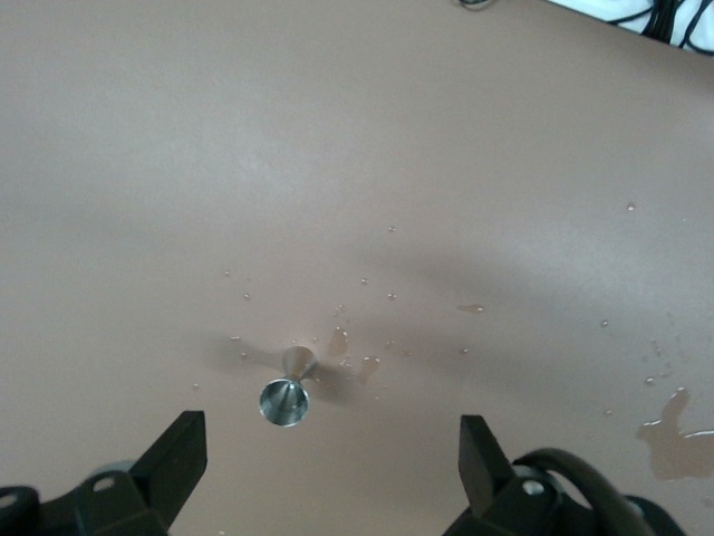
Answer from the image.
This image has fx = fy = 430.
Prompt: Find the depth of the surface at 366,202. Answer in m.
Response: Its depth is about 0.503 m.

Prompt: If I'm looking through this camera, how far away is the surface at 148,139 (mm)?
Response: 491 mm, roughly.

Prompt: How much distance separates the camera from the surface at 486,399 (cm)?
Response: Estimated at 53.7 cm.

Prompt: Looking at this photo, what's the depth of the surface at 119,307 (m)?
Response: Roughly 0.518 m.

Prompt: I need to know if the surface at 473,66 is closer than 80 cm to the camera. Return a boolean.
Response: true

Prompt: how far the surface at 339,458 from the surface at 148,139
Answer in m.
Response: They're about 0.447 m apart.

